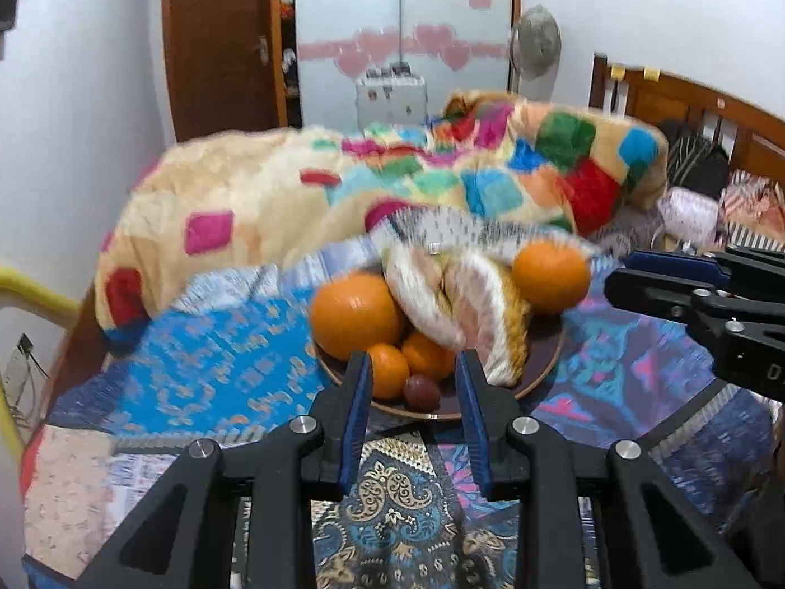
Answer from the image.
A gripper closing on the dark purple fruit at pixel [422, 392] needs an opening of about 2.2 cm.
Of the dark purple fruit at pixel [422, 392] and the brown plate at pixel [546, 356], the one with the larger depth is the brown plate.
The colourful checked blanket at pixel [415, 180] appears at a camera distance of 63.8 cm.
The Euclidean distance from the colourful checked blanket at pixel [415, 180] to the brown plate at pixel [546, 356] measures 48.5 cm.
